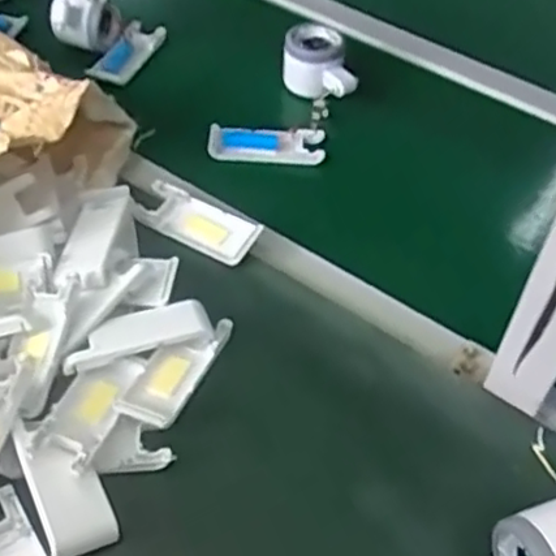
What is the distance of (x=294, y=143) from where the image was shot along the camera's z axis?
0.725 meters

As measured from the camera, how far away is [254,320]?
565mm

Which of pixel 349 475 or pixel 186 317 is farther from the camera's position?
pixel 186 317

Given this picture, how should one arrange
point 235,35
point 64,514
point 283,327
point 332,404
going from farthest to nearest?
point 235,35 > point 283,327 > point 332,404 > point 64,514

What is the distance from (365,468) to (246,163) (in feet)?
1.124

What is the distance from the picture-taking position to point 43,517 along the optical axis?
1.456 feet

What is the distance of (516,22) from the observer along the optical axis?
1.404 m

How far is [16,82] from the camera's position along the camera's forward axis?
63.2cm

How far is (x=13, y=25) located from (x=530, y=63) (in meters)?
1.002

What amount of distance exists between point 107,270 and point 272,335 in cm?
13.2

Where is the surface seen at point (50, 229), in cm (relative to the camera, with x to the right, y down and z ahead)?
(-17.5, -3.7, 59.5)

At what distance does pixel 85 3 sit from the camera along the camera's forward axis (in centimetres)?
77.3

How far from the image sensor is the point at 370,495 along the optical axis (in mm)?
471

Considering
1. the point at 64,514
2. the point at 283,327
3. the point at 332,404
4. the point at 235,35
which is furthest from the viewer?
the point at 235,35

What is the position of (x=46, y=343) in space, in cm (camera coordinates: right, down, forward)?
(-16.1, 4.6, 53.9)

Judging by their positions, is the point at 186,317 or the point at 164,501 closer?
the point at 164,501

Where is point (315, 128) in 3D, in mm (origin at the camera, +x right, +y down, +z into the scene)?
(37, -146, 746)

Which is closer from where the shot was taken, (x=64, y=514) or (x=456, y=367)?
(x=64, y=514)

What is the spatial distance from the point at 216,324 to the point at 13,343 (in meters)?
0.140

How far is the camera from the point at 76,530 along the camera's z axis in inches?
17.47

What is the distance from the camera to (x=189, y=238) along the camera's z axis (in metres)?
0.619

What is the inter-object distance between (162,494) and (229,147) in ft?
1.143
